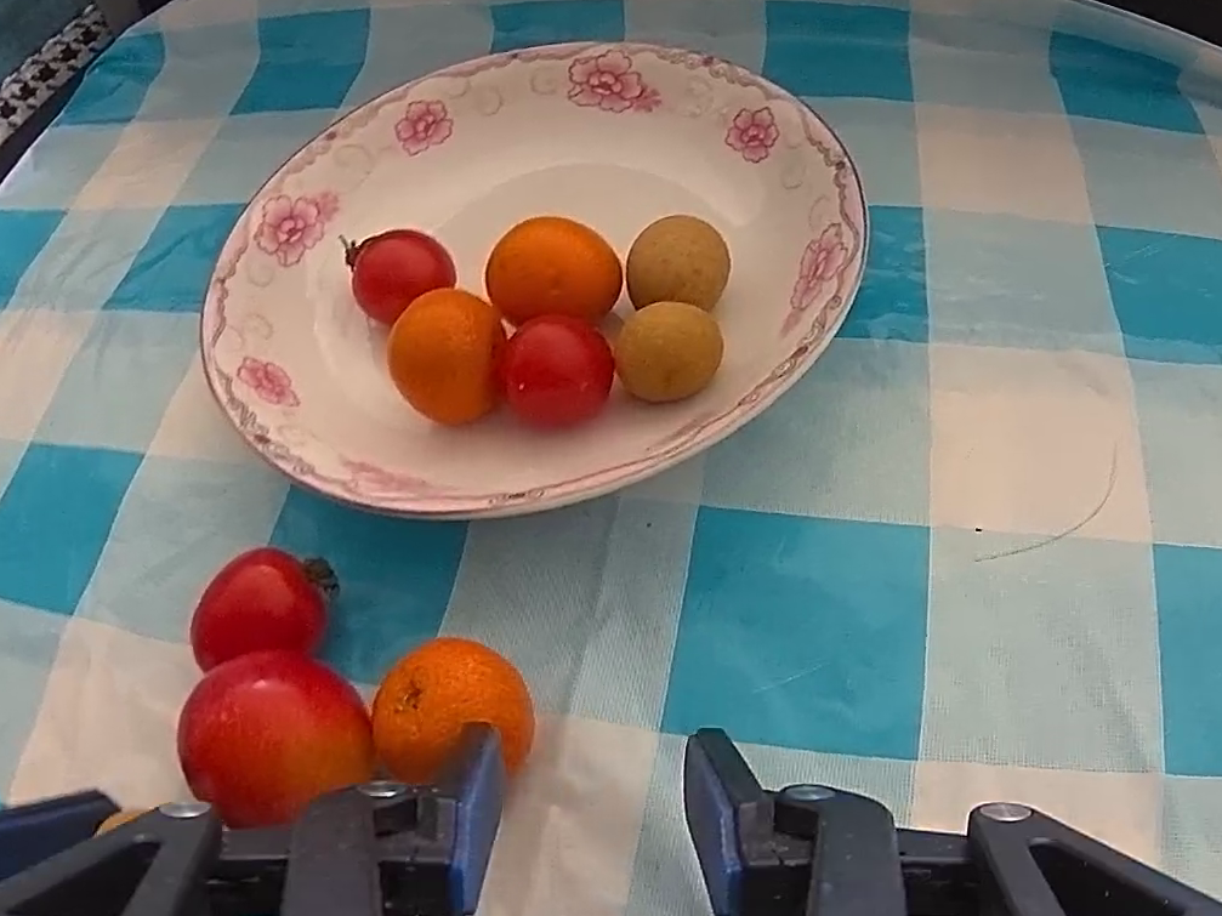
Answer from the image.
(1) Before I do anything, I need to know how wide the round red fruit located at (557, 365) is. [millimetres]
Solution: 27 millimetres
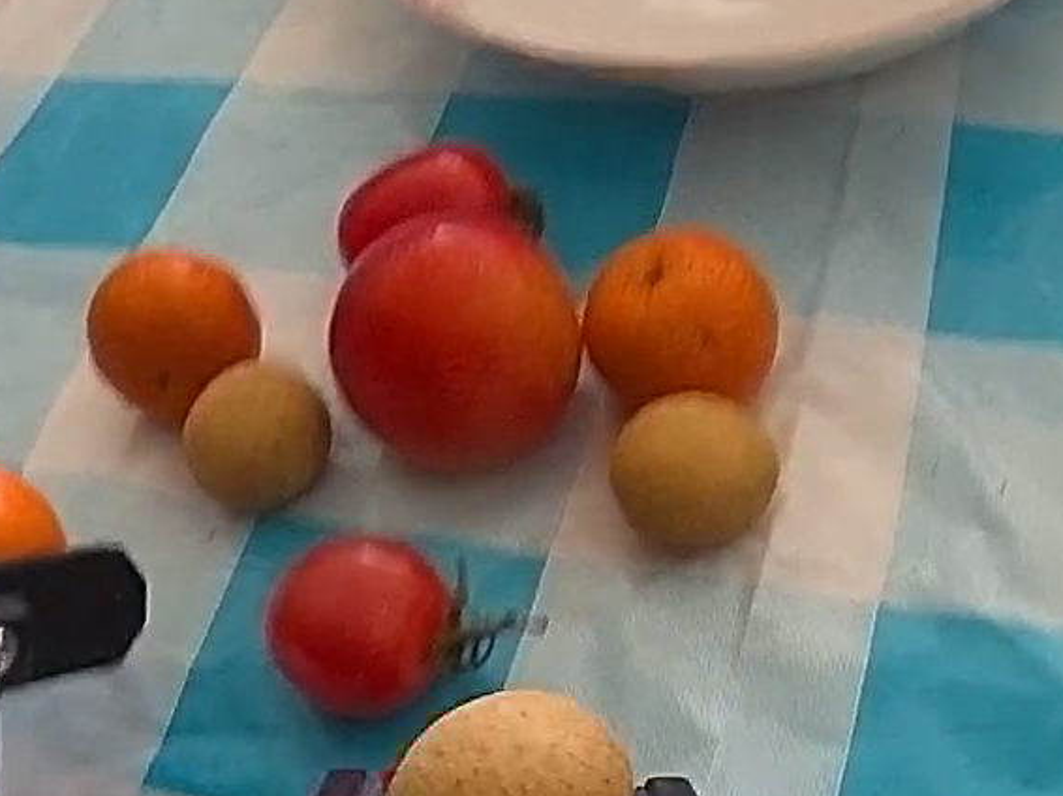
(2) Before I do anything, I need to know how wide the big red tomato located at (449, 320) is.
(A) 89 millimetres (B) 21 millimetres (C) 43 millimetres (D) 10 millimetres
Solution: (C) 43 millimetres
